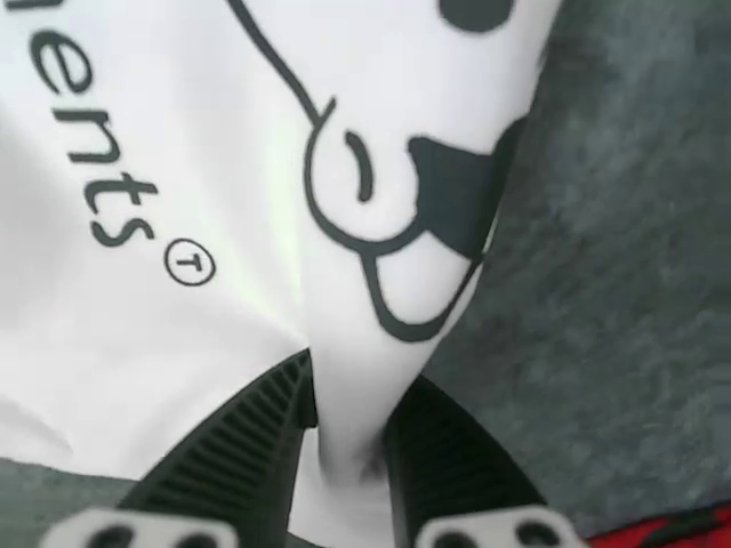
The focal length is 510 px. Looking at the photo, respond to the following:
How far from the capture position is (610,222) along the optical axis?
13.8 cm

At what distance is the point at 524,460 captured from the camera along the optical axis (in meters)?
0.168

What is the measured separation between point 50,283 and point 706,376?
7.50 inches

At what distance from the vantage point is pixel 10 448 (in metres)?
0.149

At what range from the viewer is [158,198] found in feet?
0.416

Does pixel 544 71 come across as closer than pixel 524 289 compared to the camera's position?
Yes

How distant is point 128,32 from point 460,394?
0.421 feet

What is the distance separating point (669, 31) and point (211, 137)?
110mm

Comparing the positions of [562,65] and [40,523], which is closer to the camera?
[562,65]

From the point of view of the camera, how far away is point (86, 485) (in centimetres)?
16.4

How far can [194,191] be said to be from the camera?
0.416 feet

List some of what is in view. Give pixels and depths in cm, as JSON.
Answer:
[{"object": "white shirt", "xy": [229, 228], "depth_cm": 13.0}]

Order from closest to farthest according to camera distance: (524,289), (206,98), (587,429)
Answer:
(206,98) → (524,289) → (587,429)

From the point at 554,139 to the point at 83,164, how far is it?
115mm

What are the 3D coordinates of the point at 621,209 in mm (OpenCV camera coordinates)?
(65, -17, 136)

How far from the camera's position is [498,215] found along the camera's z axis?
13.6 centimetres

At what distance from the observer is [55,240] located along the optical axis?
0.427 ft

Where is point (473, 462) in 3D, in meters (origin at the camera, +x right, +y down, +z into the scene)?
(0.017, 0.033, 0.091)
